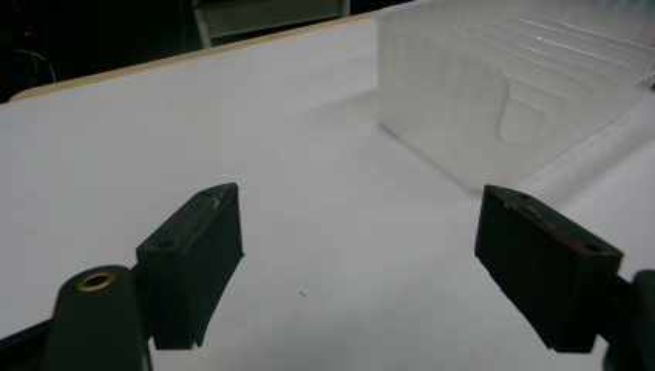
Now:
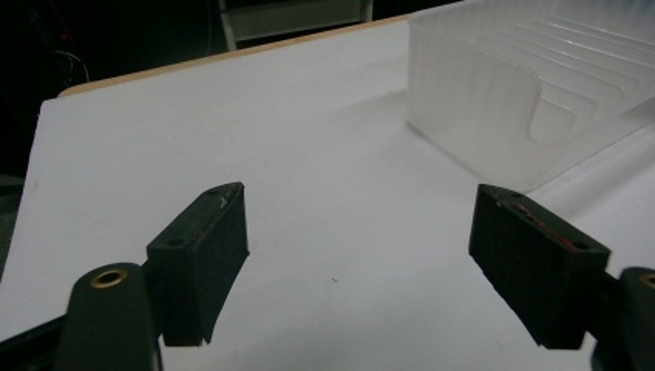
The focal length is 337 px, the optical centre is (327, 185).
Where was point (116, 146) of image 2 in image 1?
[71, 154]
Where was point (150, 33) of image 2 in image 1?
[120, 30]
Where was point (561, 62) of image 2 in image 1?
[532, 58]
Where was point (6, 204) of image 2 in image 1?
out of view
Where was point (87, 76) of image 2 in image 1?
[53, 76]
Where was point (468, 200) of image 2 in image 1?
[441, 202]
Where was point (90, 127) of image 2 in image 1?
[42, 134]
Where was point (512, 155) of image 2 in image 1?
[483, 156]
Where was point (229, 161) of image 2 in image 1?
[193, 168]
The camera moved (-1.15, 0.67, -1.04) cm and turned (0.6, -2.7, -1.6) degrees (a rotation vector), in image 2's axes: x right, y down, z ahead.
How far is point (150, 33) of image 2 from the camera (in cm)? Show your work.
In image 1: (120, 30)
Lens distortion: small
Corrected for the turn = (120, 30) rotated by (-0.6, 2.7, 1.6) degrees = (146, 33)
Parallax in x = 146 − 150 = -4 px, too small to triangulate
Estimated depth ≈ 144.1 cm
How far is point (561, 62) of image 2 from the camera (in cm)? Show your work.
In image 1: (532, 58)
Lens distortion: small
Corrected for the turn = (532, 58) rotated by (-0.6, 2.7, 1.6) degrees = (557, 64)
Parallax in x = 557 − 561 = -4 px, too small to triangulate
Estimated depth ≈ 35.1 cm
